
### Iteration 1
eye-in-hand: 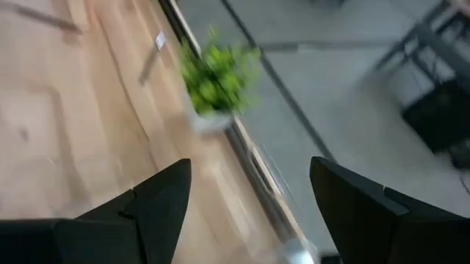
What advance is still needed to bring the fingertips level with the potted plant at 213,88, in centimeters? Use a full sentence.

The axial distance from the jaws to the potted plant at 213,88 is 19.5 cm.

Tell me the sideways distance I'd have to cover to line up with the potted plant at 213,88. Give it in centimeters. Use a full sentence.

With respect to the gripper tips, the lateral displacement of the potted plant at 213,88 is 3.7 cm left.


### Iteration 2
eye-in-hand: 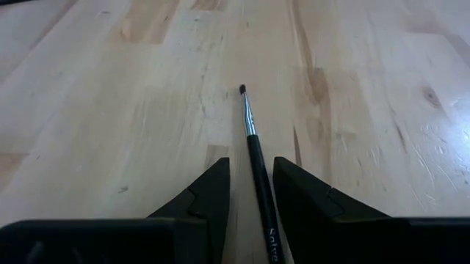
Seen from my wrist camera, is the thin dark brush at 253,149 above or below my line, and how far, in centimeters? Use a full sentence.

The up/down move of the end effector in its own frame that lines it up with the thin dark brush at 253,149 is 1.0 cm up.


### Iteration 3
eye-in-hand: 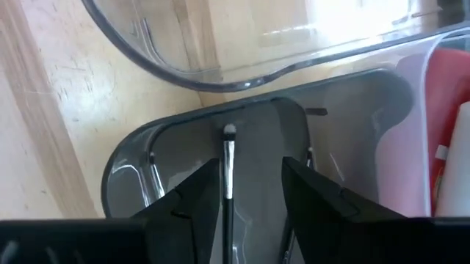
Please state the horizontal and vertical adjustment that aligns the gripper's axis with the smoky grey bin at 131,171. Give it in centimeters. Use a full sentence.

The planar move that aligns the end effector with the smoky grey bin at 131,171 is 7.8 cm left and 2.5 cm down.

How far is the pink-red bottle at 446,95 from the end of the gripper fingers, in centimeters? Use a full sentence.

Right now, the pink-red bottle at 446,95 is 14.7 cm from the gripper tips.

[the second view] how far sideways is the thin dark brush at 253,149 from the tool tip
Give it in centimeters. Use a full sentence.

Measured sideways from the fingers, the position of the thin dark brush at 253,149 is 0.2 cm left.

